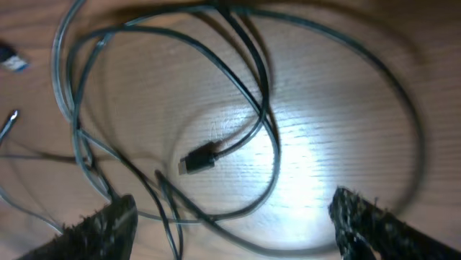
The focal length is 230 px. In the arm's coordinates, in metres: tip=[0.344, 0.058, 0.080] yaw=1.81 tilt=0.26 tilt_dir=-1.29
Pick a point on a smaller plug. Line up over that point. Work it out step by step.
Smaller plug: pixel (199, 161)
Where the gripper would land: (259, 126)
Error right in the image ≈ -0.048 m
Error up in the image ≈ -0.036 m
Image right, in the arm's axes = (cos(yaw), sin(yaw)) = (cos(1.81), sin(1.81)) = (-0.237, 0.972)
Image up, in the arm's axes = (-sin(yaw), cos(yaw)) = (-0.972, -0.237)
Move = error right × image right + error up × image up = -0.048 × (-0.237, 0.972) + (-0.036) × (-0.972, -0.237) = (0.046, -0.038) m
New position = tip + move = (0.344, 0.058) + (0.046, -0.038) = (0.390, 0.020) m
Length of the move = √(0.046² + (-0.038)²) = 0.060 m
Lined up to begin with (within 0.02 m)? 0.060 ≥ 0.02, so no
